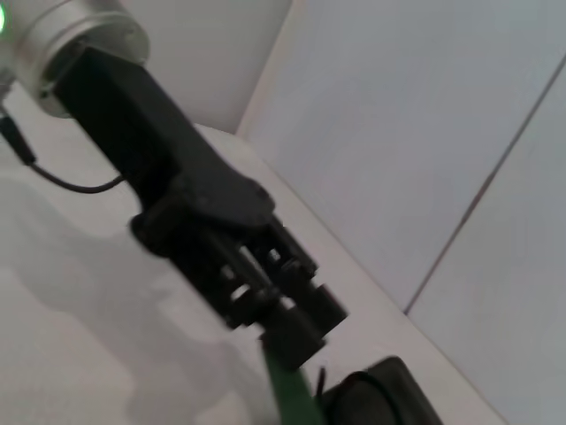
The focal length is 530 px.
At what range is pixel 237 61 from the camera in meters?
0.63

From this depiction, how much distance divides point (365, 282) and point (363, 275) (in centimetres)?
1.3

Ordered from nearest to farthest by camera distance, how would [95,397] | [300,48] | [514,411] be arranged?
[95,397], [514,411], [300,48]

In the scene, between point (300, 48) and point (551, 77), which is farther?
point (300, 48)

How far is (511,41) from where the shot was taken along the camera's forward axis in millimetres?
432

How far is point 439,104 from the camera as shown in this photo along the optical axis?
475mm

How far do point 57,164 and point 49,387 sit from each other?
21.8 cm

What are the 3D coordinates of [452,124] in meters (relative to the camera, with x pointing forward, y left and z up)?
(0.463, -0.141, 0.077)

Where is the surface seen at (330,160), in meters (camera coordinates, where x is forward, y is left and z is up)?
(0.566, -0.044, 0.056)

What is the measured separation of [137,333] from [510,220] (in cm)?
28.8

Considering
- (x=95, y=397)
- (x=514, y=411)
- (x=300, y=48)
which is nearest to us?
(x=95, y=397)

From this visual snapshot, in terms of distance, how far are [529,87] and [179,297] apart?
305 millimetres

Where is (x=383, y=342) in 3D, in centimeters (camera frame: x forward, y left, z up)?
(41.7, -7.3, -10.0)

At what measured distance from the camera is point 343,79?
56.3 centimetres

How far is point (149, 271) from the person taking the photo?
34.7 cm

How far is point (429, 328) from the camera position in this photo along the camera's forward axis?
46.1 cm

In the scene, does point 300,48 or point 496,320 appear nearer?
point 496,320

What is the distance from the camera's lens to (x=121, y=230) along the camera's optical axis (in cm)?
37.3

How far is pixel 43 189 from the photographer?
0.37m

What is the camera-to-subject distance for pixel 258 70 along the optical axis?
65.5cm

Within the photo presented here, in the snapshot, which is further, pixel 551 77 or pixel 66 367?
pixel 551 77

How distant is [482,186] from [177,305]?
0.26 meters

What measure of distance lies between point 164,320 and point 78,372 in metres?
0.07
